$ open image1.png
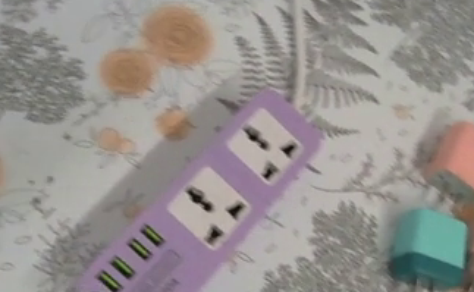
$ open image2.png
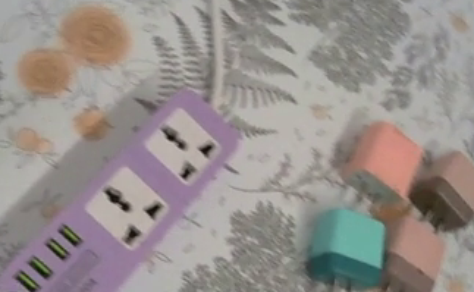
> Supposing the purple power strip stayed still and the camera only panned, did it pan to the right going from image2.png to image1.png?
no
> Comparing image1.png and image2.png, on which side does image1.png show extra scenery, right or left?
left
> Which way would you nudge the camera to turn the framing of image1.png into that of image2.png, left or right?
right
